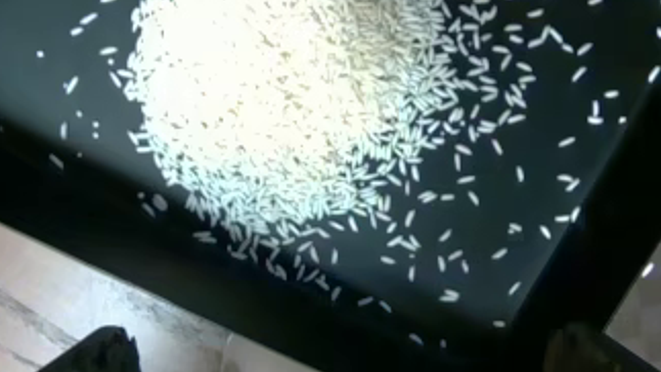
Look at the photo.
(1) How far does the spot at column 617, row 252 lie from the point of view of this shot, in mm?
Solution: 250 mm, roughly.
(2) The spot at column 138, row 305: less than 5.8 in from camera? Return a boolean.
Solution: False
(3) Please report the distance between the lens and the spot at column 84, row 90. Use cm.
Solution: Close to 24.8 cm.
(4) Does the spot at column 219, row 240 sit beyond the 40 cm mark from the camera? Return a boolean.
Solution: False
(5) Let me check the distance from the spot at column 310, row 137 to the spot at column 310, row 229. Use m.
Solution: approx 0.037 m
